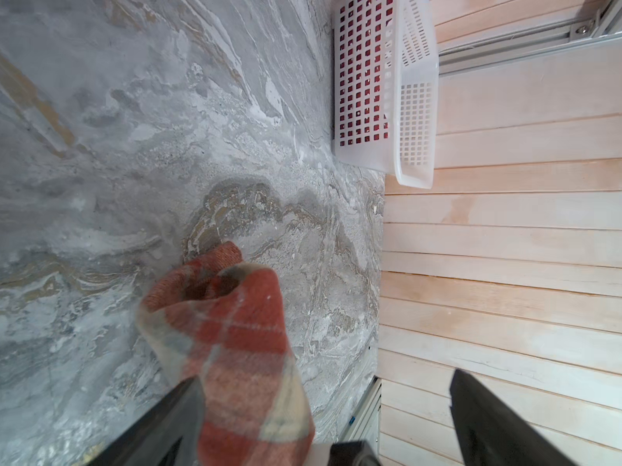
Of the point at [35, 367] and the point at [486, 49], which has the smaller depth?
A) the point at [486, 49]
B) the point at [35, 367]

B)

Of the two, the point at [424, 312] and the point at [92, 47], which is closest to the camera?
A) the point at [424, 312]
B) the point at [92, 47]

B)

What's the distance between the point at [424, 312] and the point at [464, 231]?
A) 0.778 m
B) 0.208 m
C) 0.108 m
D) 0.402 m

B)

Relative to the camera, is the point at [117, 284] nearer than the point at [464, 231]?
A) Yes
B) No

A)

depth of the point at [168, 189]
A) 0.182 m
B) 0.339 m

A)

